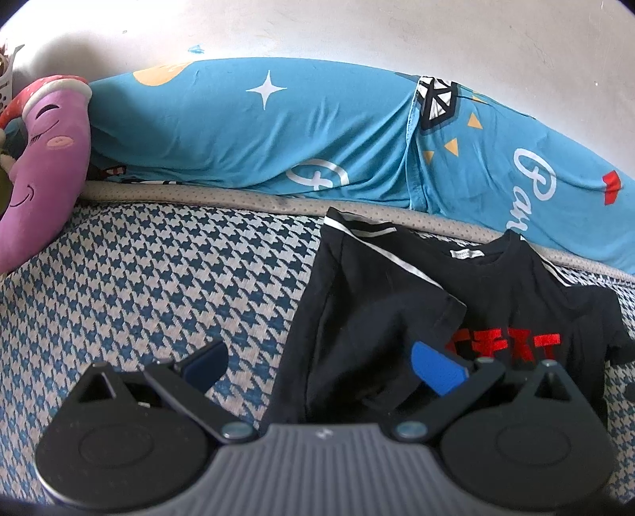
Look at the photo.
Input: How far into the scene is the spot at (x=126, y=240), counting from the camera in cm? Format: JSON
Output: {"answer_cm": 29.2}
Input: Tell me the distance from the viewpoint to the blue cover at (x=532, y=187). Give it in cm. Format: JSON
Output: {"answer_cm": 31.3}
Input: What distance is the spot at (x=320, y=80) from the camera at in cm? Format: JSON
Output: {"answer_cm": 29.8}
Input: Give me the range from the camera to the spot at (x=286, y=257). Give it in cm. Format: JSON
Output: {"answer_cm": 29.6}
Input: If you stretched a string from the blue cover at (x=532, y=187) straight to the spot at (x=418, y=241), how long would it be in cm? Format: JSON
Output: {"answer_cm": 19.5}
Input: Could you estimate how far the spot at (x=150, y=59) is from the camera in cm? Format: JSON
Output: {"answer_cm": 33.5}
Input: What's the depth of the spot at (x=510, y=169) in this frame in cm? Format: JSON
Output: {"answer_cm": 30.8}
